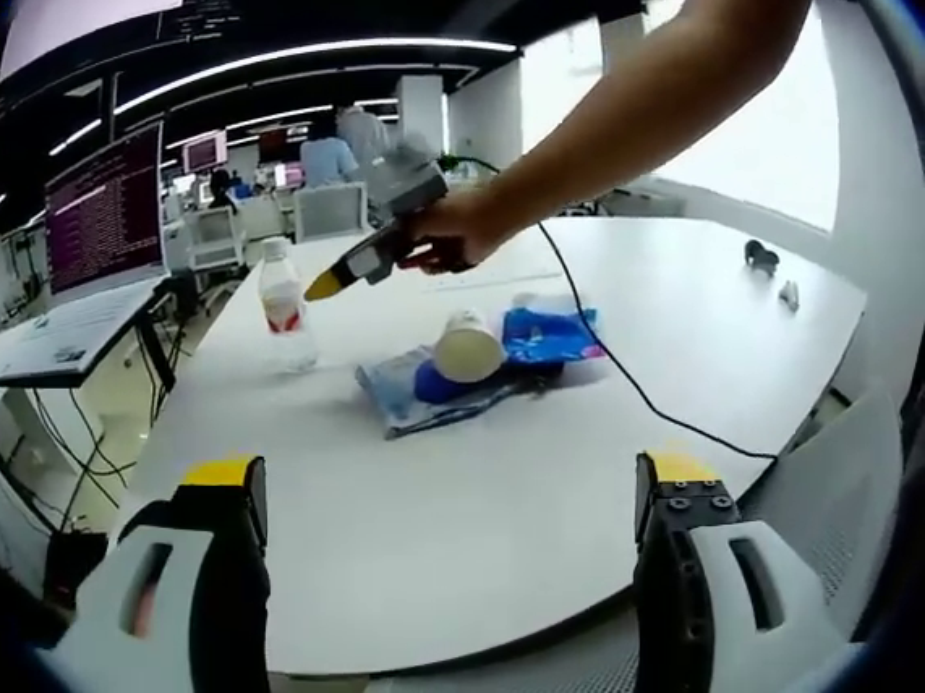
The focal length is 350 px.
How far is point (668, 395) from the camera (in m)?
0.343
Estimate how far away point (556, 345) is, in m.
0.394
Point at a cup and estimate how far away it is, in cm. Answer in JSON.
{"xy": [468, 348], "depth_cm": 37.2}
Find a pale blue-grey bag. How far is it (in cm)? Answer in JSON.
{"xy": [409, 399], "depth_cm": 36.9}
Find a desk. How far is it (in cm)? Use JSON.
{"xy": [535, 483], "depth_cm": 26.5}
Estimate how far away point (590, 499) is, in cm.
24.1
